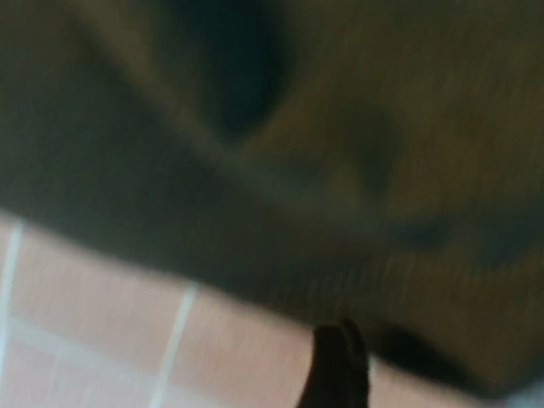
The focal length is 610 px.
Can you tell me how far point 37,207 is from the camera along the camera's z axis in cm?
14.9

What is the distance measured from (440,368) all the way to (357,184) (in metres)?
0.05

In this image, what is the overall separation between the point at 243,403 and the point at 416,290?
0.188ft

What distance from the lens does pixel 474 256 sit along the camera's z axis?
12.9 cm

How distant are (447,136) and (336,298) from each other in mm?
44

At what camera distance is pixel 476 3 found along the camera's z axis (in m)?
0.11

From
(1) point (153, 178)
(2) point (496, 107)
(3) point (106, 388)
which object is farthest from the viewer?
(3) point (106, 388)

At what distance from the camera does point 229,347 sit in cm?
15.3

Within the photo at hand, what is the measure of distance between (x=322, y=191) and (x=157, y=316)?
0.06 meters

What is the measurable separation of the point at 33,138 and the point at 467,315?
10.6 cm

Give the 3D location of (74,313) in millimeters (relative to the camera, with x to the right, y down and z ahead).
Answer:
(-52, 29, 160)

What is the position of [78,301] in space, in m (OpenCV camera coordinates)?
(-0.051, 0.026, 0.158)

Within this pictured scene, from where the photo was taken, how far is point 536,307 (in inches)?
5.04

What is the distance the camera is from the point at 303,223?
0.437ft

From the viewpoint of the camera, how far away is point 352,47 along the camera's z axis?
0.392ft

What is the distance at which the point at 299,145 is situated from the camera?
5.00 inches

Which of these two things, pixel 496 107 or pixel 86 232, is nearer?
pixel 496 107

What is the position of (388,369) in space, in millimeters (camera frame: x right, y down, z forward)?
(28, 40, 145)

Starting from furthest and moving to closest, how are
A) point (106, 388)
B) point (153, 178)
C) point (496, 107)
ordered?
point (106, 388), point (153, 178), point (496, 107)

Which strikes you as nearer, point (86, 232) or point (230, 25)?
point (230, 25)

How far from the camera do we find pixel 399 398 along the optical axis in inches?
5.83

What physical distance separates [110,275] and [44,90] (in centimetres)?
4.7
